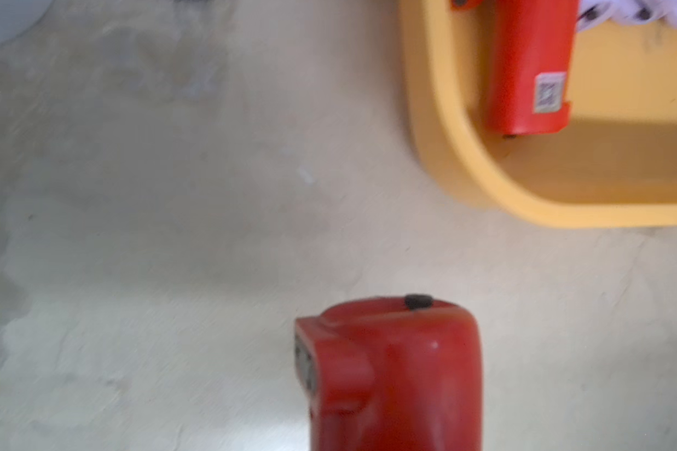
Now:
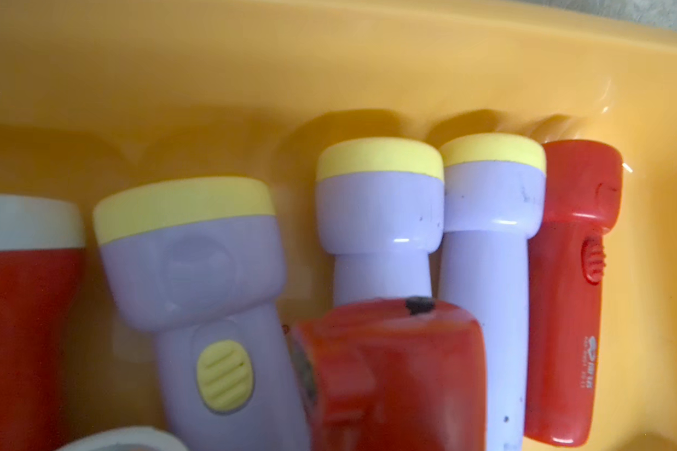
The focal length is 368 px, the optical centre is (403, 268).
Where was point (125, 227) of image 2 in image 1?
out of view
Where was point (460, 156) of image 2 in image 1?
out of view
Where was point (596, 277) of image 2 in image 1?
out of view
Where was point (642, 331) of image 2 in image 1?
out of view
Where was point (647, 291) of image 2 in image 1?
out of view
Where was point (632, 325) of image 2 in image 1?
out of view
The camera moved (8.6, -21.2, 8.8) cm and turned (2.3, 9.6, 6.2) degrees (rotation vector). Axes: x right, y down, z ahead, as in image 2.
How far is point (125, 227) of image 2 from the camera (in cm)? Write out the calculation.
In image 1: out of view, so can't triangulate
Depth ≈ 8.3 cm
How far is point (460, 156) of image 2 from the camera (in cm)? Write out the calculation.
In image 1: out of view, so can't triangulate
Depth ≈ 12.6 cm
